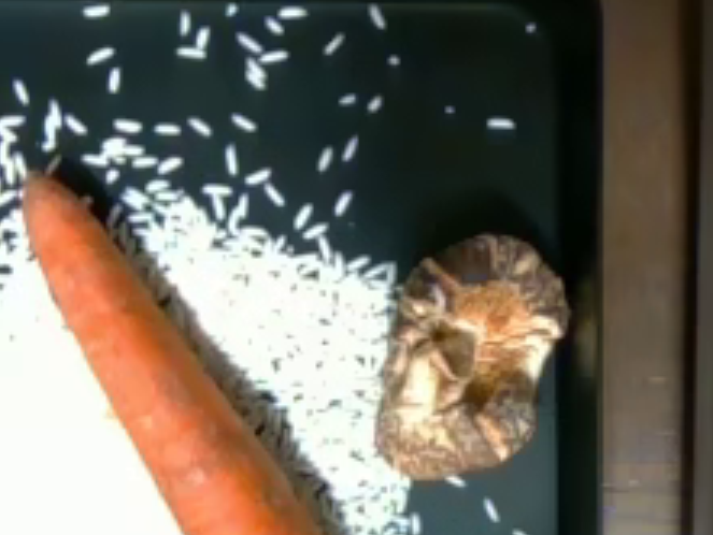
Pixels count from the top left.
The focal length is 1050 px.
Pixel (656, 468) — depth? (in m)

0.270 m

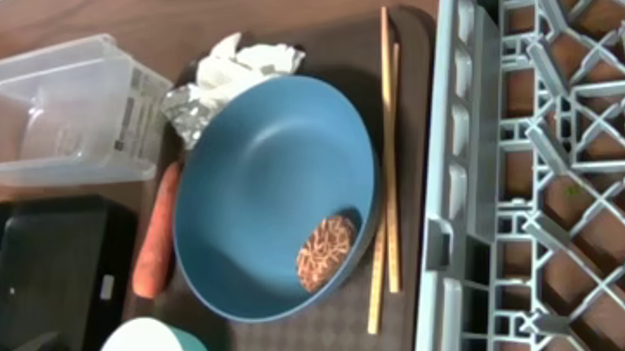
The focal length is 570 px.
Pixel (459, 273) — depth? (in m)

0.329 m

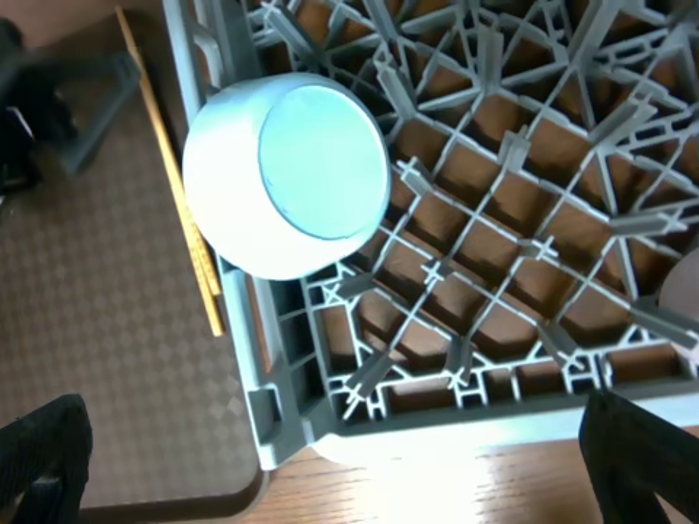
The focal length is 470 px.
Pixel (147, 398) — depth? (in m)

0.388 m

